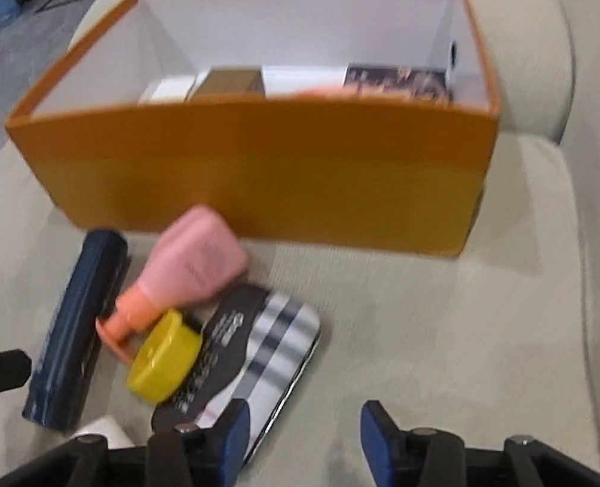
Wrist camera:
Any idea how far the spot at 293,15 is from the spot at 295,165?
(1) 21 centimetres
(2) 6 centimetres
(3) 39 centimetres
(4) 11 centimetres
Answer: (1)
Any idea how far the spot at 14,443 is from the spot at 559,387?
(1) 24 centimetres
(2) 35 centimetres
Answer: (2)
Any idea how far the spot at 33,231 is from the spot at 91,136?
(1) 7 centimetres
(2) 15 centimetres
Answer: (2)
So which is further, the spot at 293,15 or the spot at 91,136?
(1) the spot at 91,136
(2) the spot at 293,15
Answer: (2)
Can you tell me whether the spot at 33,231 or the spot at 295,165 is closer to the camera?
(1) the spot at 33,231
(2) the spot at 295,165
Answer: (2)
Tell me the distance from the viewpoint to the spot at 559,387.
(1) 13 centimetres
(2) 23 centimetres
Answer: (2)
